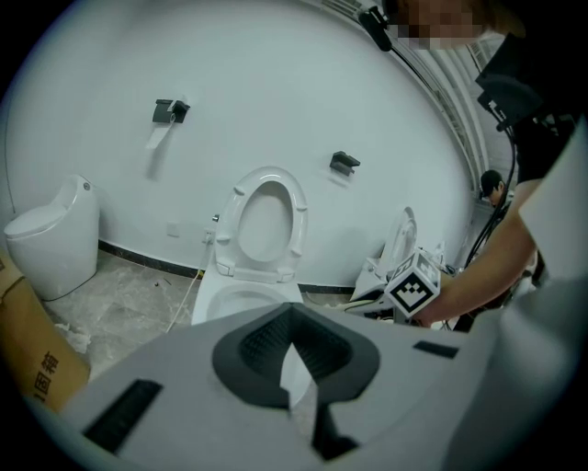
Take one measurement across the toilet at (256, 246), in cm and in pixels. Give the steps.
True span: about 35.0 cm
Edge pixels: (214, 244), (303, 250)
Span in the image = sqrt((303 - 214)^2 + (250 - 244)^2) = 89 px
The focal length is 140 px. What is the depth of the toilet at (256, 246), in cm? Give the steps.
Distance from the camera = focal length * true span / span in the image = 140 * 35.0 / 89 = 55.1 cm
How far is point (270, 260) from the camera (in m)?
0.533
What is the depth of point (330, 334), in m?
0.066
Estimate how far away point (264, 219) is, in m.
0.572
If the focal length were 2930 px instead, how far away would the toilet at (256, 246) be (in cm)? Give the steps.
Distance from the camera = focal length * true span / span in the image = 2930 * 35.0 / 89 = 1152.2 cm
